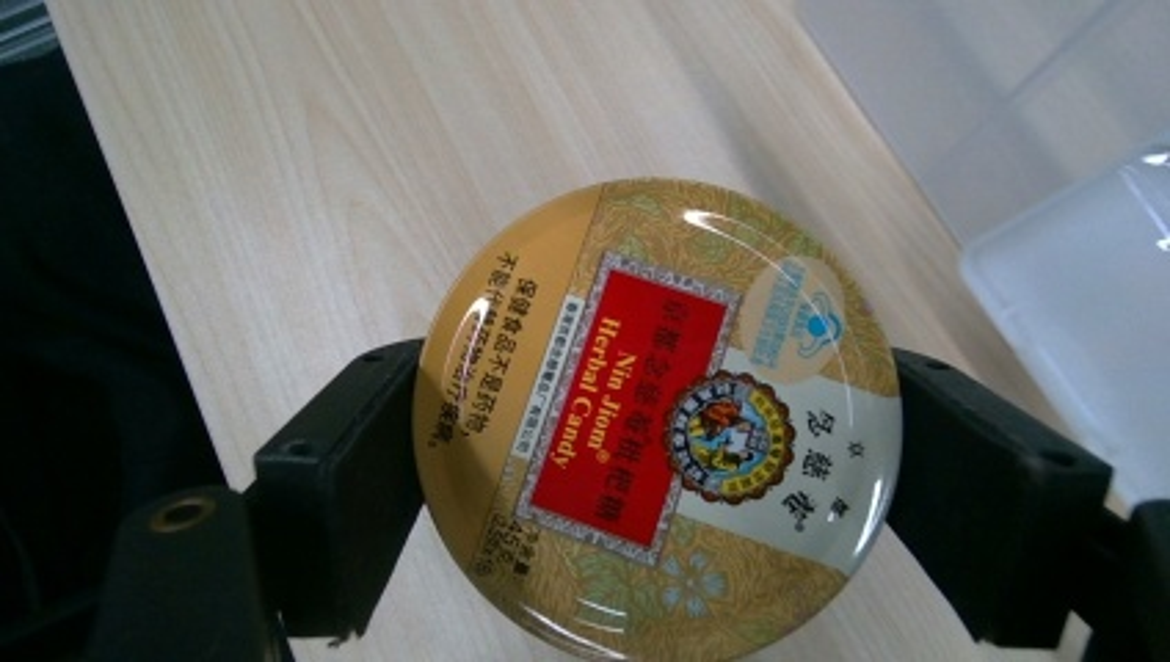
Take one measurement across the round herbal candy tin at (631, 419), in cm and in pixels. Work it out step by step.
Actual span ≈ 5.9 cm
Opposite edges: (415, 419), (898, 419)
Apparent span = 898 - 415 = 483 px
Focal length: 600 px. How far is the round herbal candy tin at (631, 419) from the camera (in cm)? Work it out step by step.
Depth = focal length × actual span / apparent span = 600 × 5.9 / 483 = 7.3 cm
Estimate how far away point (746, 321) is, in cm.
7.4
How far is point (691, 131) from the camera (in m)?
0.195
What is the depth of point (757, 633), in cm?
6.8
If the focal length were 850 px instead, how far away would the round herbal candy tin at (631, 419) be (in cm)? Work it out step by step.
Depth = focal length × actual span / apparent span = 850 × 5.9 / 483 = 10.4 cm
